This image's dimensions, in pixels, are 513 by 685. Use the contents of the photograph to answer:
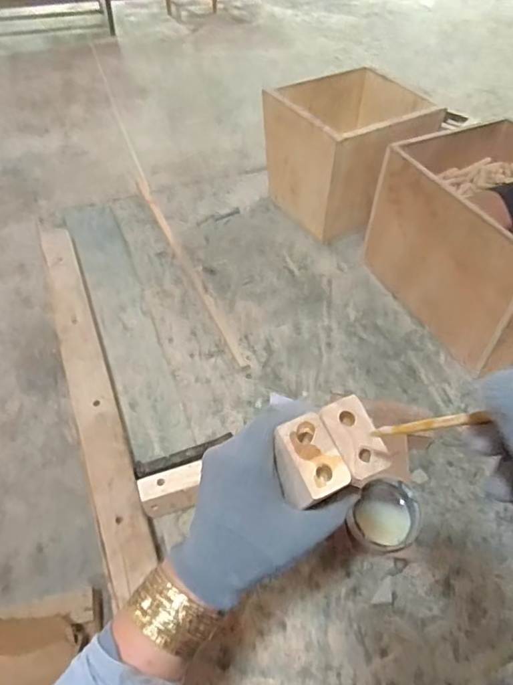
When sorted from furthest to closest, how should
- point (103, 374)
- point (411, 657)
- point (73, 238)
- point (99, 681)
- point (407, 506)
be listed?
point (73, 238)
point (103, 374)
point (407, 506)
point (411, 657)
point (99, 681)

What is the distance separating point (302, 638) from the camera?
0.563 meters

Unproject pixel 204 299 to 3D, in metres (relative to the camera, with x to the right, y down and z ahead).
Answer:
(-0.092, -0.077, 0.901)

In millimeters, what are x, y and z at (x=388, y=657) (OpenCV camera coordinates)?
(144, 343, 549)

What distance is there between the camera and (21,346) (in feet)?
6.192

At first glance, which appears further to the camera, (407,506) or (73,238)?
(73,238)

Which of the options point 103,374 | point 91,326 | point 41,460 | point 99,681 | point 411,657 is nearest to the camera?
point 99,681

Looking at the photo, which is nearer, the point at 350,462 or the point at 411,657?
the point at 350,462

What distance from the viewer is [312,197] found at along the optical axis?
96.2 centimetres

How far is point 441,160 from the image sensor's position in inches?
34.93

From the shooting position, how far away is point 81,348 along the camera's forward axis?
77.1 centimetres

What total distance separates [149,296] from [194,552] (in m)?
0.648

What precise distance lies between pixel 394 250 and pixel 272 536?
0.688m

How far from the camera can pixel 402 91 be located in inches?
39.46

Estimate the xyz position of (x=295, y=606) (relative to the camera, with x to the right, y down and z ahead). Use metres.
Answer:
(0.045, 0.307, 0.588)

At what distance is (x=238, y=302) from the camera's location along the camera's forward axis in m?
0.902

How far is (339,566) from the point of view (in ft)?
2.012

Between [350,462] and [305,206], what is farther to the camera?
[305,206]

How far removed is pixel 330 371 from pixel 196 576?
0.543 meters

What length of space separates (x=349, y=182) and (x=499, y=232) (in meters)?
0.333

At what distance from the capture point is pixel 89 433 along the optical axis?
67.2cm

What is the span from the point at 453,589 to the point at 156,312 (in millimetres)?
602

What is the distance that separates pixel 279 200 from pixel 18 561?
118.0 cm
